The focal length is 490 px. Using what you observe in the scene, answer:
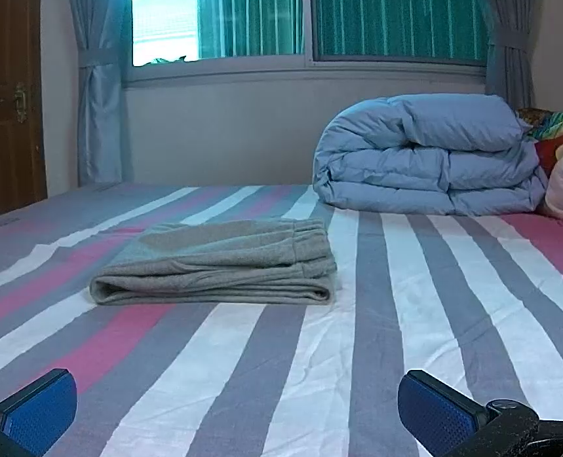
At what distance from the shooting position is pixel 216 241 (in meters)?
0.651

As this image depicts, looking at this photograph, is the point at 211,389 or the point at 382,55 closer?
the point at 211,389

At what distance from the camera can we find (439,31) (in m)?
1.880

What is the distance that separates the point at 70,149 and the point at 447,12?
173.7 centimetres

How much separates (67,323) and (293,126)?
1.561 m

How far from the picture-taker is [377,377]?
380mm

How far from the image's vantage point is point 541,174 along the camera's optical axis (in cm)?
101.4

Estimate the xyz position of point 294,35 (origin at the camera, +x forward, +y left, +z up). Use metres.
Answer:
(1.931, -0.065, 0.809)

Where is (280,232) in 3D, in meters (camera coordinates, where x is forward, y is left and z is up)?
(0.633, 0.002, -0.005)

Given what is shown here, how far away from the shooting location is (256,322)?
0.490 m

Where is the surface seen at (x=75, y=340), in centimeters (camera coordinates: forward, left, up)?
(43.4, 20.0, -10.9)

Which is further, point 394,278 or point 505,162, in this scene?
point 505,162

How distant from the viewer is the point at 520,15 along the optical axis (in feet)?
5.474

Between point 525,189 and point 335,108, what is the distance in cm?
102.8

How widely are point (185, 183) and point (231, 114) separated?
1.112ft

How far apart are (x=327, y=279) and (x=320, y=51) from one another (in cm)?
157.5

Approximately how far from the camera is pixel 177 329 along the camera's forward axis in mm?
472

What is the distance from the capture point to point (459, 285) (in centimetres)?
58.1

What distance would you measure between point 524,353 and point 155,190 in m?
1.241

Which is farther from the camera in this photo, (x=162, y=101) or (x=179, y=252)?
(x=162, y=101)

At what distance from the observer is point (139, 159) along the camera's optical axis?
1969mm

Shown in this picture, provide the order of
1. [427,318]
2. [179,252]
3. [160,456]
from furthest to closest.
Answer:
[179,252] > [427,318] > [160,456]

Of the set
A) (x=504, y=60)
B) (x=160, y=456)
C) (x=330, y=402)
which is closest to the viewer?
(x=160, y=456)
